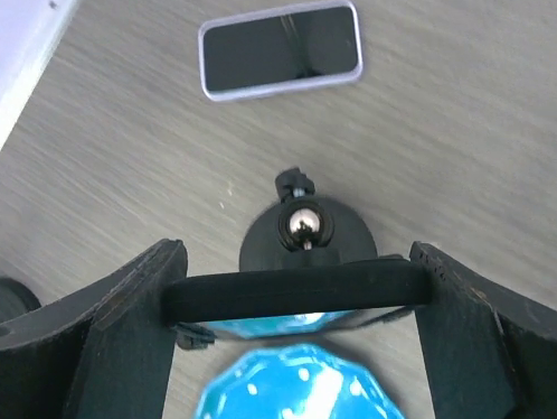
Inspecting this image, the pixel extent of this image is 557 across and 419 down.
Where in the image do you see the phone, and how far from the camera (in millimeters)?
(282, 48), 404 millimeters

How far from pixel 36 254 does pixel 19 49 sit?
0.791 ft

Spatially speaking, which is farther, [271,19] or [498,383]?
[271,19]

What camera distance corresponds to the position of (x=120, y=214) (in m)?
0.443

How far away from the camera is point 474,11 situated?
37.8cm

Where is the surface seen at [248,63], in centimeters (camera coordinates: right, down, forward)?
(-2.7, -13.7, 41.0)

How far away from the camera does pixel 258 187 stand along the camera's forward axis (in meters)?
0.414

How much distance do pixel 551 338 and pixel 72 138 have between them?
0.476 metres

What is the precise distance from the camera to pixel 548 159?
0.359 metres

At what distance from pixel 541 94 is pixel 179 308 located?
37.5 cm

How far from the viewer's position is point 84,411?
79mm

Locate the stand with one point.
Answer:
(305,241)

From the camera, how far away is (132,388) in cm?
10.1

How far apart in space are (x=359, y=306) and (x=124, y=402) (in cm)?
6.0

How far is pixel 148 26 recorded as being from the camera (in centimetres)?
44.6

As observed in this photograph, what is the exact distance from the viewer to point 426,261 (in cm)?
12.5

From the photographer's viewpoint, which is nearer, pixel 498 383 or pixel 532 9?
pixel 498 383

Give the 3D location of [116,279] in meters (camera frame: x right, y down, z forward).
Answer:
(-0.038, 0.017, 0.108)

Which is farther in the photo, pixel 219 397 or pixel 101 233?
pixel 101 233
